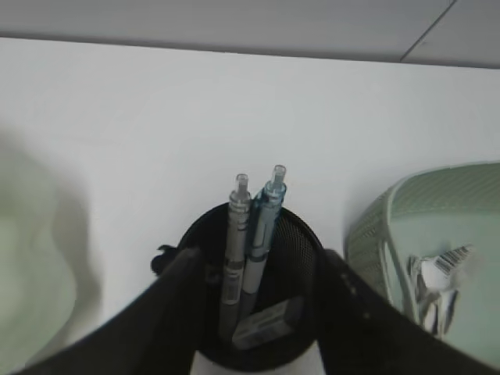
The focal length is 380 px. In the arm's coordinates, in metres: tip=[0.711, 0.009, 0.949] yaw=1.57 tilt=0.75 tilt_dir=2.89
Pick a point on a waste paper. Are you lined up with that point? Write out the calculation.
Waste paper: at (437, 269)
Going straight down, the gripper lands at: (213, 298)
Offset right in the image ≈ 0.192 m
Offset up in the image ≈ 0.027 m
Image right, in the arm's axes = (cos(yaw), sin(yaw)) = (cos(1.57), sin(1.57)) = (0.001, 1.000)
Image up, in the arm's axes = (-sin(yaw), cos(yaw)) = (-1.000, 0.001)
Move = offset right × image right + offset up × image up = 0.192 × (0.001, 1.000) + 0.027 × (-1.000, 0.001) = (-0.027, 0.192) m
New position = tip + move = (0.711, 0.009) + (-0.027, 0.192) = (0.684, 0.201) m
Length of the move = √((-0.027)² + 0.192²) = 0.194 m
Lined up (within 0.02 m)? 0.194 ≥ 0.02, so no
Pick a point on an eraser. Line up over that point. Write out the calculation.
Eraser: at (269, 323)
Going straight down, the gripper lands at: (213, 298)
Offset right in the image ≈ 0.029 m
Offset up in the image ≈ -0.013 m
Image right, in the arm's axes = (cos(yaw), sin(yaw)) = (cos(1.57), sin(1.57)) = (0.001, 1.000)
Image up, in the arm's axes = (-sin(yaw), cos(yaw)) = (-1.000, 0.001)
Move = offset right × image right + offset up × image up = 0.029 × (0.001, 1.000) + (-0.013) × (-1.000, 0.001) = (0.013, 0.029) m
New position = tip + move = (0.711, 0.009) + (0.013, 0.029) = (0.724, 0.038) m
Length of the move = √(0.013² + 0.029²) = 0.032 m
Already lined up (within 0.02 m)? 0.032 ≥ 0.02, so no
